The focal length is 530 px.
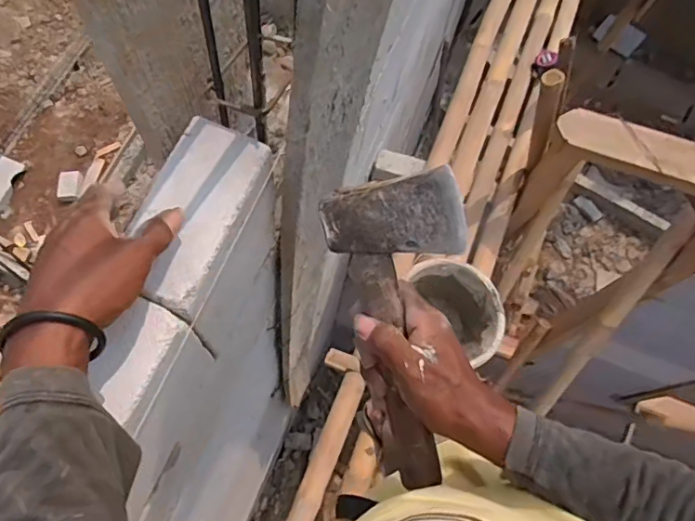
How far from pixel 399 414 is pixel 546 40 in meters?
1.76

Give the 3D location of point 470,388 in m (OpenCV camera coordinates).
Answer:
(0.087, 0.092, 0.393)

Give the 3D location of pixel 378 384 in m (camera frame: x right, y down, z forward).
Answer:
(0.024, 0.101, 0.435)

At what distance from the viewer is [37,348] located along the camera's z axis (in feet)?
0.87

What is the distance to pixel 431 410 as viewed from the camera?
0.39m

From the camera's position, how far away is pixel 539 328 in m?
2.46

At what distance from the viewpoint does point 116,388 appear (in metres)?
0.35

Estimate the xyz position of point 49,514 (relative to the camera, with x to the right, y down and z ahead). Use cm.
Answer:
(-14.4, 12.3, 23.8)

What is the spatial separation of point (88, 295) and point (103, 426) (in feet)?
0.25

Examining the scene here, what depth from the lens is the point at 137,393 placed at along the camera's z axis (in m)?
0.35

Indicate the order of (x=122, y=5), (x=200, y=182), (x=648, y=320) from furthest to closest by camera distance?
(x=648, y=320) > (x=200, y=182) > (x=122, y=5)

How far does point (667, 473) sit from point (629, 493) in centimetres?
2.9

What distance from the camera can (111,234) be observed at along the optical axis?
1.061 feet

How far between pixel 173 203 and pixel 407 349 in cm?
21.3

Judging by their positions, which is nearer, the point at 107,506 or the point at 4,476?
the point at 4,476

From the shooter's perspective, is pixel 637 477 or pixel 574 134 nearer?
pixel 637 477

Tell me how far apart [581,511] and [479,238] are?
4.200 feet

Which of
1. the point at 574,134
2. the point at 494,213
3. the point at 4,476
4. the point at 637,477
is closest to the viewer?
the point at 4,476

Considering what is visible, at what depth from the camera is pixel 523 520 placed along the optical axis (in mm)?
381

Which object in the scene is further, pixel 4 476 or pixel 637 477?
pixel 637 477

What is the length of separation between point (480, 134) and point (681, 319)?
2.997 ft

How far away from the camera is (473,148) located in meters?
1.69

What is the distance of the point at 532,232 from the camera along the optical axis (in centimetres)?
168.7
